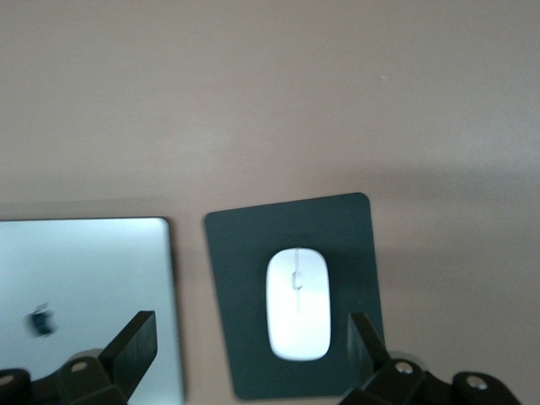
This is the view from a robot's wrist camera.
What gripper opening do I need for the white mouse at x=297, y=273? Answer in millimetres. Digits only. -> 59
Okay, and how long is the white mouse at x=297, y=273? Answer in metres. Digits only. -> 0.112
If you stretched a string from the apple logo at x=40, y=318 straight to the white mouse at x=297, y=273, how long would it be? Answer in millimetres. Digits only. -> 281
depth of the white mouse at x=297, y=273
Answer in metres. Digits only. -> 0.308
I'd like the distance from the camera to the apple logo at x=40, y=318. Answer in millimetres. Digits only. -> 347
